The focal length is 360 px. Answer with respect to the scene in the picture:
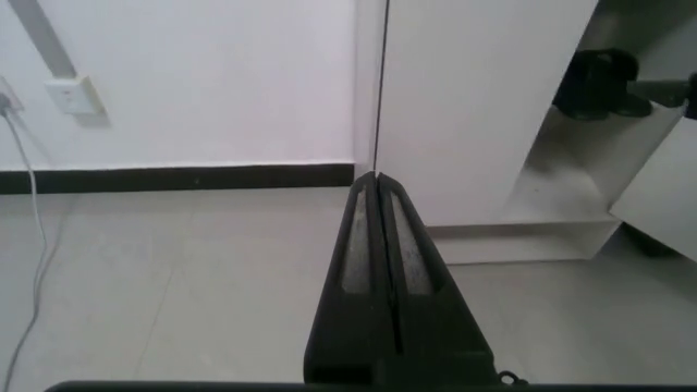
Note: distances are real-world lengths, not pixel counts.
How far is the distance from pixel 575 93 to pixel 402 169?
26.9cm

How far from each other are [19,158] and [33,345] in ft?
1.196

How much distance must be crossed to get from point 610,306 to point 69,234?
989 mm

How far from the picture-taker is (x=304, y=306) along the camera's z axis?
0.579m

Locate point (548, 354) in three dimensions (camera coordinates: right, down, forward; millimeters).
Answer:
(313, 237, 539)

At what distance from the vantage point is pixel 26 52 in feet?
1.798

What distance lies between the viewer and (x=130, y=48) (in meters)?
0.554

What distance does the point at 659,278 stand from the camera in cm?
64.5

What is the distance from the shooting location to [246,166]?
2.321ft

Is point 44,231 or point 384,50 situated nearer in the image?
point 384,50

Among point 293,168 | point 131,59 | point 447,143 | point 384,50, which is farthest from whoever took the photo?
point 293,168

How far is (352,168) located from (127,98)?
425 millimetres

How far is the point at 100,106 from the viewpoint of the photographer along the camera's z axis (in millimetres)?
611

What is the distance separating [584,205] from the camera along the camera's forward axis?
583mm

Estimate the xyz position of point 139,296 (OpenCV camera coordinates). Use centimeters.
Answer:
(-34.3, 15.8, 58.3)

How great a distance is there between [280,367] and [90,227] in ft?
1.527

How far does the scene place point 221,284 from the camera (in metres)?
0.602

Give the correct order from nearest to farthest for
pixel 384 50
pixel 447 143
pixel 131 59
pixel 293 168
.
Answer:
pixel 384 50
pixel 447 143
pixel 131 59
pixel 293 168

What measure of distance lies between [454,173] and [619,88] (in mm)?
255

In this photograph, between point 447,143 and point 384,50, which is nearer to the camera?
point 384,50

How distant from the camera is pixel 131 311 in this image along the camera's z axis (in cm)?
56.4

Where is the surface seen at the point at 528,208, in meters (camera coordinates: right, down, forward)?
(0.303, 0.012, 0.582)
